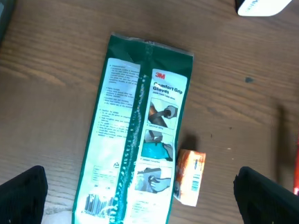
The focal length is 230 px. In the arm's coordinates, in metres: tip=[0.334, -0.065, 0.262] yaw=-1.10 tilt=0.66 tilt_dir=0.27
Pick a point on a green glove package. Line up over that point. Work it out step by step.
Green glove package: pixel (138, 134)
Going straight down, the gripper lands at: (113, 153)
Gap right in the picture ≈ 0.034 m
Gap up in the picture ≈ 0.027 m
Picture right, in the arm's axes = (cos(yaw), sin(yaw)) = (cos(-1.10), sin(-1.10)) = (0.454, -0.891)
Picture up, in the arm's axes = (-sin(yaw), cos(yaw)) = (0.891, 0.454)
Move = gap right × picture right + gap up × picture up = 0.034 × (0.454, -0.891) + 0.027 × (0.891, 0.454) = (0.039, -0.018) m
New position = tip + move = (0.334, -0.065) + (0.039, -0.018) = (0.373, -0.083) m
Length of the move = √(0.039² + (-0.018)²) = 0.043 m
Lined up to begin with (within 0.02 m)? 0.043 ≥ 0.02, so no
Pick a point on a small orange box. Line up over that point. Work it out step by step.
Small orange box: pixel (189, 177)
Going straight down, the gripper lands at: (113, 153)
Gap right in the picture ≈ 0.108 m
Gap up in the picture ≈ -0.033 m
Picture right, in the arm's axes = (cos(yaw), sin(yaw)) = (cos(-1.10), sin(-1.10)) = (0.454, -0.891)
Picture up, in the arm's axes = (-sin(yaw), cos(yaw)) = (0.891, 0.454)
Move = gap right × picture right + gap up × picture up = 0.108 × (0.454, -0.891) + (-0.033) × (0.891, 0.454) = (0.020, -0.111) m
New position = tip + move = (0.334, -0.065) + (0.020, -0.111) = (0.354, -0.176) m
Length of the move = √(0.020² + (-0.111)²) = 0.113 m
Lined up to begin with (within 0.02 m)? 0.113 ≥ 0.02, so no
